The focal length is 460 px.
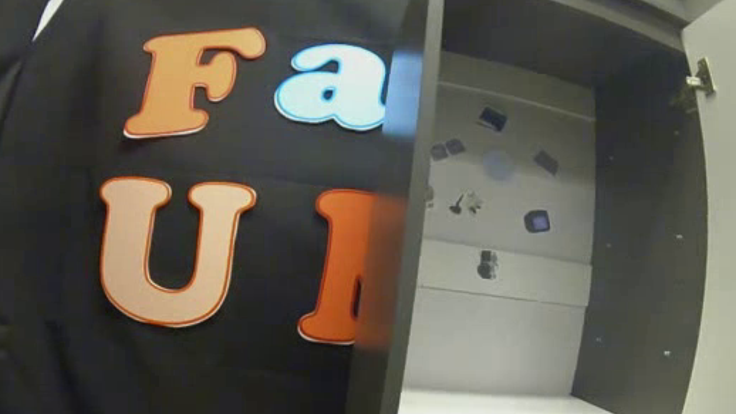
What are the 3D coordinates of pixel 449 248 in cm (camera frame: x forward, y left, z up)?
(67.7, -12.2, -6.8)

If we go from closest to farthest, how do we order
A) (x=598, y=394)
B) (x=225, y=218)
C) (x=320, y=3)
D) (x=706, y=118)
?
(x=706, y=118) < (x=598, y=394) < (x=225, y=218) < (x=320, y=3)

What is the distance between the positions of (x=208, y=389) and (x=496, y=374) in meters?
0.517

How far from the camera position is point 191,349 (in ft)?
2.491

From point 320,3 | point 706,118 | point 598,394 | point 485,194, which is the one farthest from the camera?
point 320,3

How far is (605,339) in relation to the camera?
0.602m

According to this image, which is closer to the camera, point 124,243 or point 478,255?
point 478,255

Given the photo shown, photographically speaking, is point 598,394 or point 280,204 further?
point 280,204

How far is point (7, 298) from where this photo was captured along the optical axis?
68.9cm

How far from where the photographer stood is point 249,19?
0.945 meters

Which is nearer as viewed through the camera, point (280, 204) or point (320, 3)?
point (280, 204)

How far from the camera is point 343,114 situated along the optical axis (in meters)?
0.902

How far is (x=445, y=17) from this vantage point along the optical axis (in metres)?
0.614

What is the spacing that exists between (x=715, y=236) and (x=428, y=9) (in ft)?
1.356

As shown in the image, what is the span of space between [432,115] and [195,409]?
71.9cm

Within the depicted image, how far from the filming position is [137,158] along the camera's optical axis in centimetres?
83.8

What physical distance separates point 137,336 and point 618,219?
0.869 meters

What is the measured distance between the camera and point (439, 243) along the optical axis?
2.227ft

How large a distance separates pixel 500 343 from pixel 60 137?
0.989 m

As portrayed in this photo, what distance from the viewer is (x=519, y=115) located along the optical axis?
2.446 feet

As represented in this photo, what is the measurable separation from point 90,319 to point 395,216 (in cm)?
68.6

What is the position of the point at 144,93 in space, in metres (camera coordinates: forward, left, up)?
(0.871, 0.463, 0.296)

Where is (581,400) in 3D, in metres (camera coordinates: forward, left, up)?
(0.605, -0.341, -0.327)
